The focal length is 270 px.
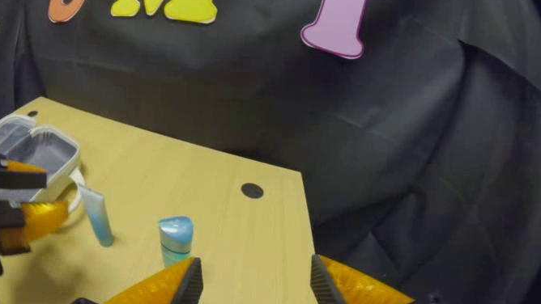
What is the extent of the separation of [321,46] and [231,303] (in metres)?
0.648

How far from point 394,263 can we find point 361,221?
220mm

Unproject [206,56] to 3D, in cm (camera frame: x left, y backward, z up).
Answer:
(15.7, -63.0, 28.2)

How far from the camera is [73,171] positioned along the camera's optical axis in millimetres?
419

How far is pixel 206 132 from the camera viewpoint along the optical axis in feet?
2.446

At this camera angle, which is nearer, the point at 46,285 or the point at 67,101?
the point at 46,285

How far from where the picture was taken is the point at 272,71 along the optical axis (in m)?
0.647

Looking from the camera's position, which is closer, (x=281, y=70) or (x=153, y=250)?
(x=153, y=250)

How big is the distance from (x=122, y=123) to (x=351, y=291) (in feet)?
2.694

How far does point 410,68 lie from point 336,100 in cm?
23.8

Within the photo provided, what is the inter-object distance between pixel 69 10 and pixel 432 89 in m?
1.102

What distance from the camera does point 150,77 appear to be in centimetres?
65.9

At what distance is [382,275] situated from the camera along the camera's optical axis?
0.818m

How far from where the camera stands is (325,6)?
0.551 meters

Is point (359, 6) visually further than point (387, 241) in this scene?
No

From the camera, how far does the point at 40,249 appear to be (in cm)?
28.9

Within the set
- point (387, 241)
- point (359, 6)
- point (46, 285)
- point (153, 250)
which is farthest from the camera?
point (387, 241)

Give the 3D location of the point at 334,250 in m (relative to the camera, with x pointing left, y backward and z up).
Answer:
(-0.266, -0.995, -0.446)

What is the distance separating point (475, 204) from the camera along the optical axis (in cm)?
57.5

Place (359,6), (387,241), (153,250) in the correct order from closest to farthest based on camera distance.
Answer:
1. (153,250)
2. (359,6)
3. (387,241)

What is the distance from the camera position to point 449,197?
663mm

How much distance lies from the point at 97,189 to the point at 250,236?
0.347 metres

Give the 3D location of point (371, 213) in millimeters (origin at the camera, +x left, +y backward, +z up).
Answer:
(-361, -876, -238)
